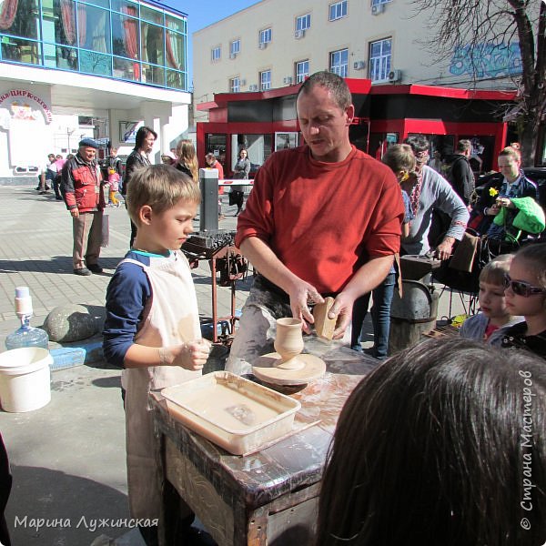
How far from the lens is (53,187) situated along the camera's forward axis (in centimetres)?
1861

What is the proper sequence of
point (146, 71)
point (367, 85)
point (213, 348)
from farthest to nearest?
point (146, 71)
point (367, 85)
point (213, 348)

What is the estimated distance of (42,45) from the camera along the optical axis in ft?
61.5

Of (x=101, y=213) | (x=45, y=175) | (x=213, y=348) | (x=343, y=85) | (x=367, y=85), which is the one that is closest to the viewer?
(x=343, y=85)

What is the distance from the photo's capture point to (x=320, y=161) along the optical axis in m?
2.22

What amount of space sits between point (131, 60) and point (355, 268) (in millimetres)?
22911

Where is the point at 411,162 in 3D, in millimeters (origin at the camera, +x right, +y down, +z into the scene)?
(1136, -905, 3883)

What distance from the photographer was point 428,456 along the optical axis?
65 centimetres

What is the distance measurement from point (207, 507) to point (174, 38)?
26.2 meters

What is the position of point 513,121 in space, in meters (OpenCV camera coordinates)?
(7.36, -4.63, 14.50)

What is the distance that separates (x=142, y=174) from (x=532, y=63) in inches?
416

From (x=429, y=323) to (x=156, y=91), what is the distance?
72.1 feet

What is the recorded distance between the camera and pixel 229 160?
62.2ft

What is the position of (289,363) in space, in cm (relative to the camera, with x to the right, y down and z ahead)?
(6, 32, 170)

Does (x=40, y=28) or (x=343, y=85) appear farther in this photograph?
(x=40, y=28)

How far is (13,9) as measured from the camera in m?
18.1

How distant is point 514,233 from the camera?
461cm

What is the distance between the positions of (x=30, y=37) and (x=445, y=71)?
16873 mm

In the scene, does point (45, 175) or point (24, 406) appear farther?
point (45, 175)

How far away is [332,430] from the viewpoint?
1.42 m

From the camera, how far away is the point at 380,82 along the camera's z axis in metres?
24.2

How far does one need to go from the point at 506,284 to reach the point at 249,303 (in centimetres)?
121

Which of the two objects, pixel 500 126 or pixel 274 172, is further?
pixel 500 126
